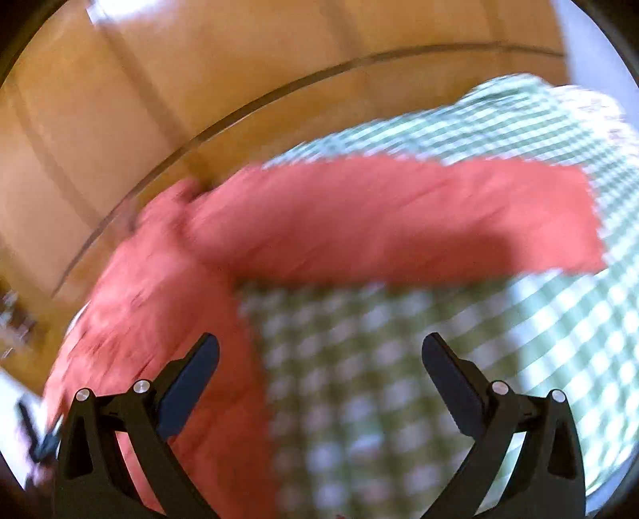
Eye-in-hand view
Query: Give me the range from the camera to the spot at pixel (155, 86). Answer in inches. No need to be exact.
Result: 12 inches
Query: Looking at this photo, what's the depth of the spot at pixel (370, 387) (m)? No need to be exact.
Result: 0.15 meters
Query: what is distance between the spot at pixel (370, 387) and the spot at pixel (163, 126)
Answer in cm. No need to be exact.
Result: 55 centimeters
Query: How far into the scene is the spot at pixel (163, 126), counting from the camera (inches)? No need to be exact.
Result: 14 inches
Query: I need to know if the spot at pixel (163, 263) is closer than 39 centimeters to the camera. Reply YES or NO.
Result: YES
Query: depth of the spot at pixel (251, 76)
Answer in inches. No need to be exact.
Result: 13 inches
